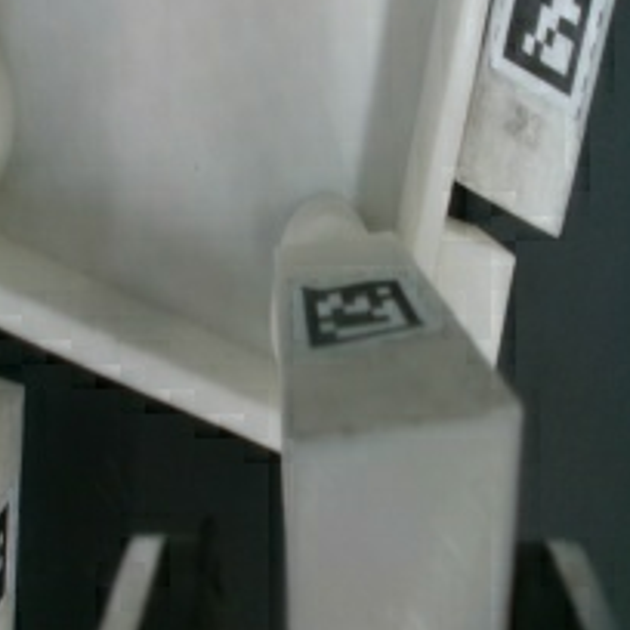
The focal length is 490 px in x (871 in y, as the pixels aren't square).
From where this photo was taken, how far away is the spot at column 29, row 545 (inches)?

6.8 inches

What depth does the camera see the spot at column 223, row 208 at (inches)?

6.2 inches

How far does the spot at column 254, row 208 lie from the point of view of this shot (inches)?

6.2 inches

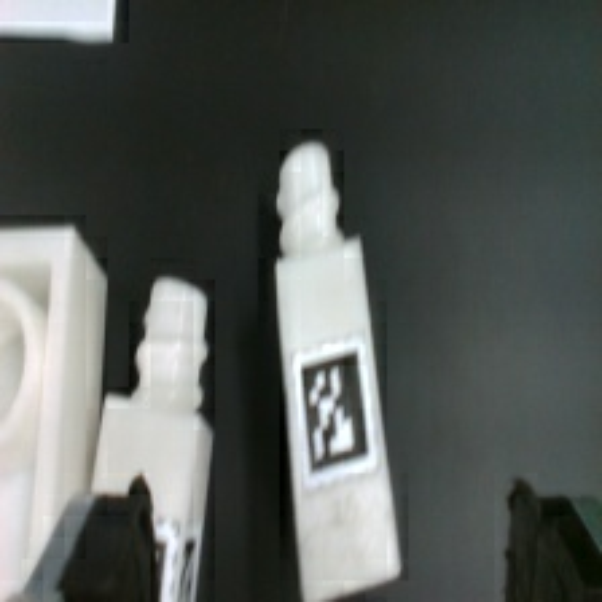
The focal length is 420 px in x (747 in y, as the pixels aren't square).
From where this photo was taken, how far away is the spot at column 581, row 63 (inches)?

8.1 inches

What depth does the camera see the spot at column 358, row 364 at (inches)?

5.7 inches

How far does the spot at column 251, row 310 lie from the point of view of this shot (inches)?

6.9 inches

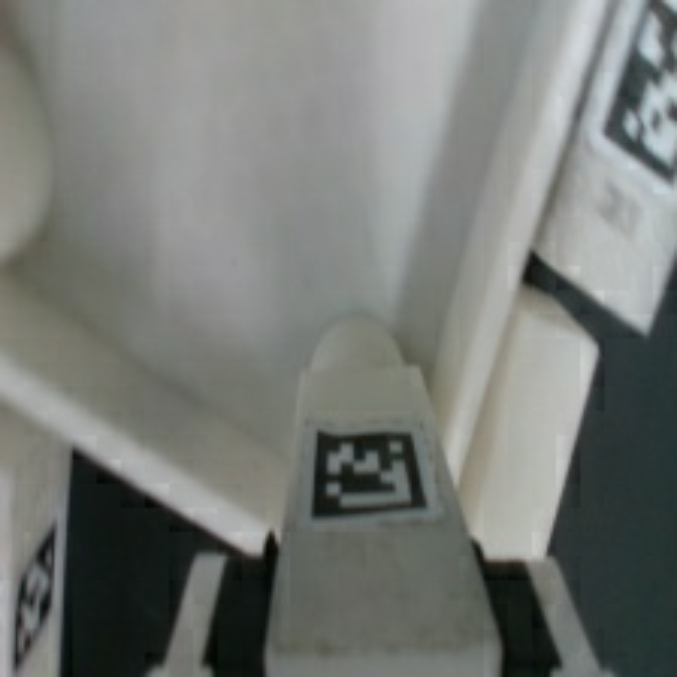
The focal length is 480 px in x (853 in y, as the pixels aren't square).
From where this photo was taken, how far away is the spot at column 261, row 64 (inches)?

5.3 inches

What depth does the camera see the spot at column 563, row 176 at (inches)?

4.5 inches

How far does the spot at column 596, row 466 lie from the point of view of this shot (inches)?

6.1 inches

